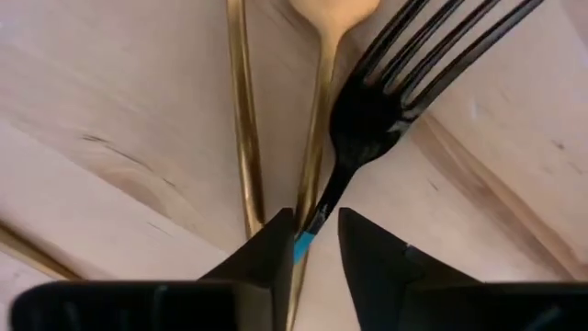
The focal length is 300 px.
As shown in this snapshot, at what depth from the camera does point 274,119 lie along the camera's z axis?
0.098 m

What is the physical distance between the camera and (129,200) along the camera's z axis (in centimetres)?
11.1

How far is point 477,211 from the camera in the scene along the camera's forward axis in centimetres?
11.8

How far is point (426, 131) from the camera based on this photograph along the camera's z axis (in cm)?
10.1

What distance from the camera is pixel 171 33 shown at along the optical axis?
85 mm

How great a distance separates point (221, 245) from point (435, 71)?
0.100m

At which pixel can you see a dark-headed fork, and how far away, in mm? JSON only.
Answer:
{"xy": [367, 110], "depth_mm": 93}

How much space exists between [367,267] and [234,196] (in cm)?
5.5

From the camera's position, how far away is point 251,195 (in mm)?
110

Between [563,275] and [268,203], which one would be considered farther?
[563,275]

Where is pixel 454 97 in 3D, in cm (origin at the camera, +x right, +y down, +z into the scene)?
(5.2, -2.3, 9.5)

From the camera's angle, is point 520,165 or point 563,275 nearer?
point 520,165

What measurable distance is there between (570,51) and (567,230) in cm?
7.6

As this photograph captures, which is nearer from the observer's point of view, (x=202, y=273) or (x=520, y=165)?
(x=520, y=165)

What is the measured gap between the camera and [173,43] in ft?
0.282

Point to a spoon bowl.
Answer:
(333, 9)

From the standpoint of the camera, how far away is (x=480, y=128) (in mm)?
101

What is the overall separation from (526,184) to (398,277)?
0.085 m

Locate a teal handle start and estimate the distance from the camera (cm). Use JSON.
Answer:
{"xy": [303, 245], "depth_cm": 11.9}

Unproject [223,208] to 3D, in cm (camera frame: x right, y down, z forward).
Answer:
(-2.6, 1.6, 11.4)
